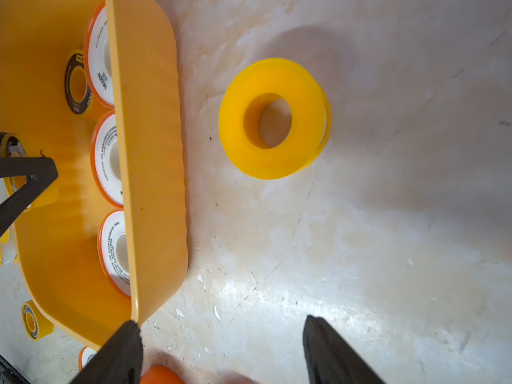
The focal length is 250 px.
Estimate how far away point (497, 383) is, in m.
0.117
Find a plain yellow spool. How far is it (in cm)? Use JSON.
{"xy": [231, 139], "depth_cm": 14.3}
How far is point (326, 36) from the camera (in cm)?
13.4
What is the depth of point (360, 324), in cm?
14.5
